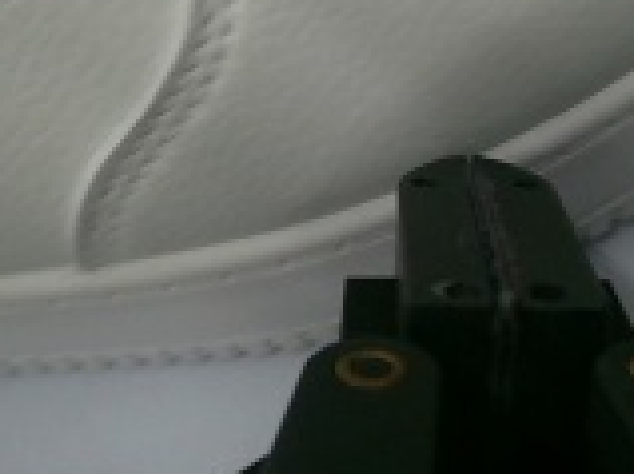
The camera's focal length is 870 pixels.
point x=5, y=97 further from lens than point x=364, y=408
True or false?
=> True.
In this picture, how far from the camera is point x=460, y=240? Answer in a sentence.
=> It's 3.3 inches away.
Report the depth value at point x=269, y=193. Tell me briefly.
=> 4.5 inches or so.
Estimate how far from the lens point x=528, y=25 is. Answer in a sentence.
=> Its depth is about 4.5 inches.
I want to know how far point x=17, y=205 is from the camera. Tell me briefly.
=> 4.9 inches from the camera.
